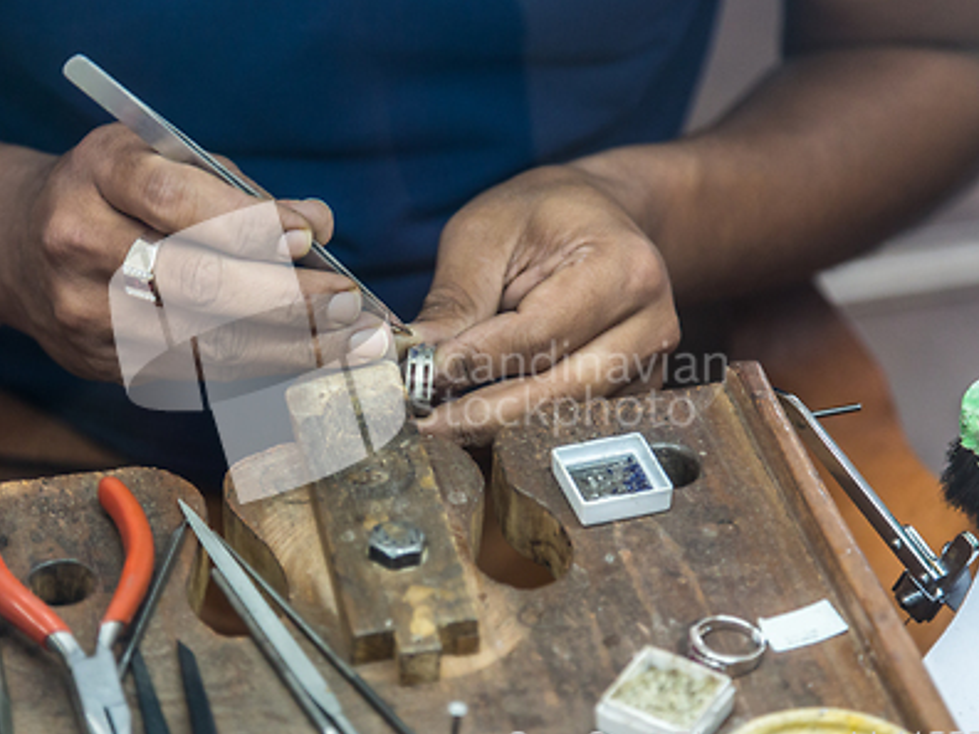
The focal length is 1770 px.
The metal hand tool at pixel column 199, row 159: how long? Round it.
=> 14 centimeters
If I drew a straight line from the wooden workbench at pixel column 527, row 631 to the metal hand tool at pixel column 199, row 159, how long would it be? Round it.
=> 20 centimeters
Can you tell how far the wooden workbench at pixel column 527, row 631 is from the camera? Round it.
=> 53 centimeters
